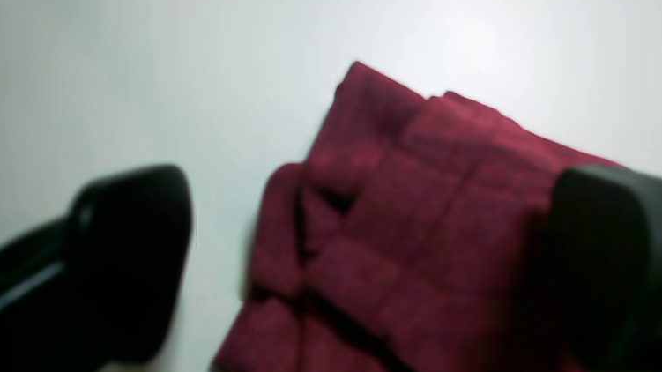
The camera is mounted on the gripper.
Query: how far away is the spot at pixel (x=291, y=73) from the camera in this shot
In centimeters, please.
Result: 17
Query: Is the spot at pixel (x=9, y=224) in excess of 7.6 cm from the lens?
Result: Yes.
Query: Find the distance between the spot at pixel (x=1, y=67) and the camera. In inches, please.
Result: 7
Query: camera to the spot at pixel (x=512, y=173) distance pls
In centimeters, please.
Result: 11
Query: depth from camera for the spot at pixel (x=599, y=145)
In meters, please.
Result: 0.16
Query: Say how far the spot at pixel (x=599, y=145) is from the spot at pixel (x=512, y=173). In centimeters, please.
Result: 7
